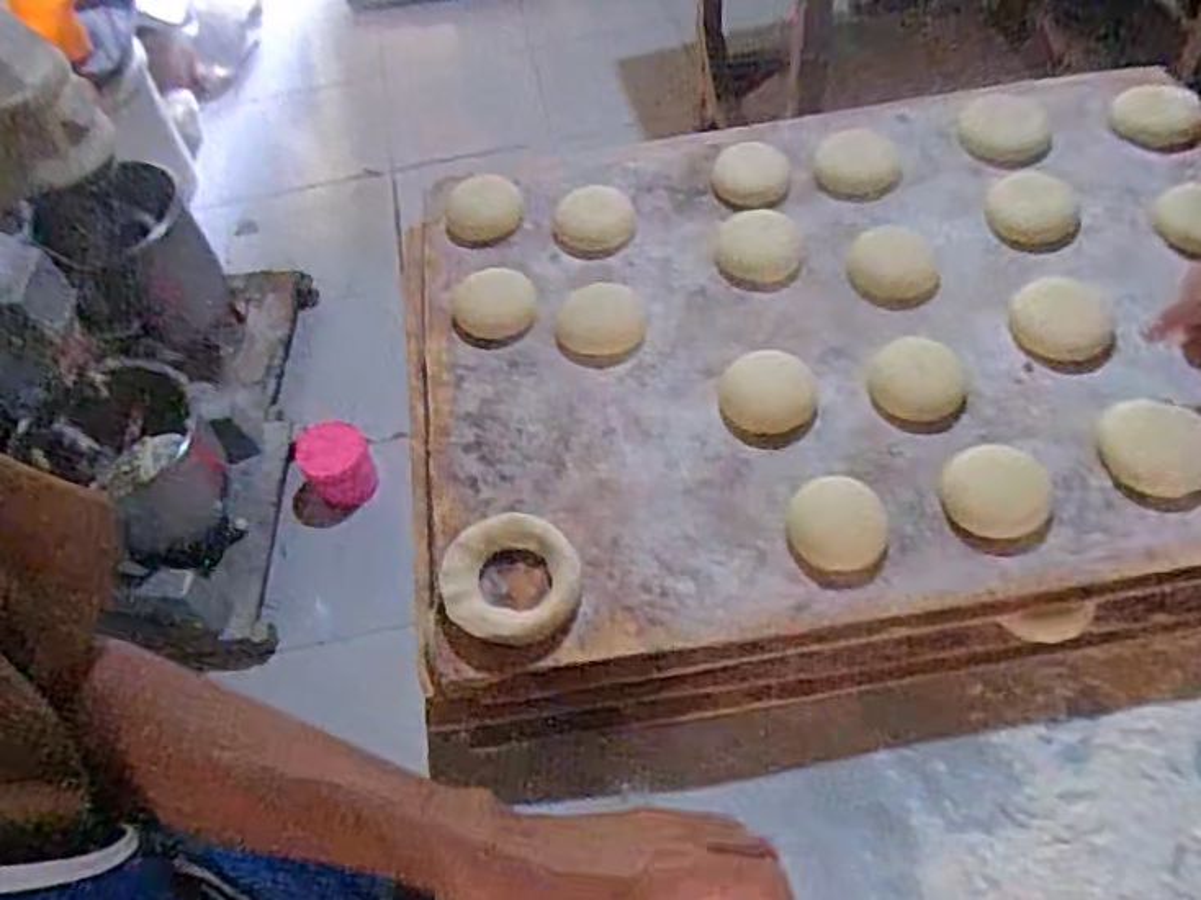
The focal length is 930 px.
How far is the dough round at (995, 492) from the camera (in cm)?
52.8
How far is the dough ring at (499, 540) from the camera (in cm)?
51.7
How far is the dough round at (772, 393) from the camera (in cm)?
57.7
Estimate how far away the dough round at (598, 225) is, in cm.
68.6
